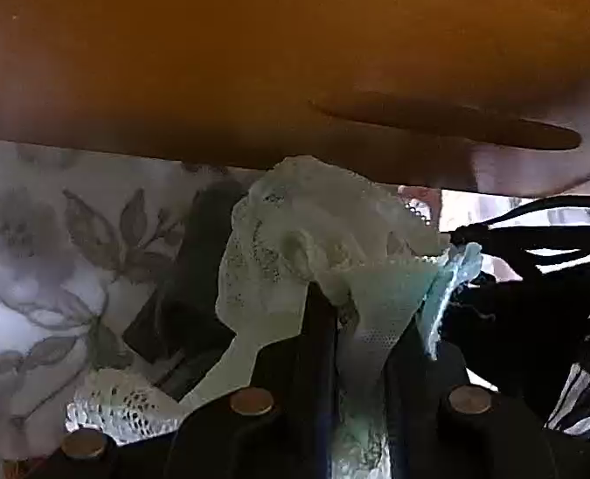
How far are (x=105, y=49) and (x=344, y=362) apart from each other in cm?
9.0

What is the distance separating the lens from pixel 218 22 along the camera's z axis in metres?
0.11

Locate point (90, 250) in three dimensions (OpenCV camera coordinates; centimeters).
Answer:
(-12.1, 0.9, 30.2)

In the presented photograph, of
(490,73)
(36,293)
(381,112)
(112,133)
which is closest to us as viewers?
(490,73)

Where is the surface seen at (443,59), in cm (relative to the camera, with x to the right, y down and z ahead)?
(3.5, -4.3, 11.9)

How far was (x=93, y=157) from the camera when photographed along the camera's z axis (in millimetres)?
309

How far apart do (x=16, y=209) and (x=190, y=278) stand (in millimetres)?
114

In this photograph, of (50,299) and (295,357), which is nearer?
(295,357)

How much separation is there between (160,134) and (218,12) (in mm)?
78

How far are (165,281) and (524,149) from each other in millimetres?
216

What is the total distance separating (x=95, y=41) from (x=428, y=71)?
8.2cm

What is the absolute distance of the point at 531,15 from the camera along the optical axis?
0.319ft

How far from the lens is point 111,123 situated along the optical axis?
0.17 metres

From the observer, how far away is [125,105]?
0.15 meters

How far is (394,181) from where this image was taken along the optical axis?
221 millimetres

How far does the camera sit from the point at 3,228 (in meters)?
0.29

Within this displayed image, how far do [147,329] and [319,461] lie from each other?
24.8 centimetres

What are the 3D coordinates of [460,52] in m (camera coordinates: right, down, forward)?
(0.038, -0.043, 0.115)

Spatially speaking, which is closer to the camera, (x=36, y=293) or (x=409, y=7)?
(x=409, y=7)

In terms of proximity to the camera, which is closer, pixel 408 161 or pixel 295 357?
pixel 295 357

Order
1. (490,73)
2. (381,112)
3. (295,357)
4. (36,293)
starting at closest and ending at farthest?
1. (295,357)
2. (490,73)
3. (381,112)
4. (36,293)

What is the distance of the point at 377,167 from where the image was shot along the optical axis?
0.20m

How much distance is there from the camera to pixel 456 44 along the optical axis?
112 mm
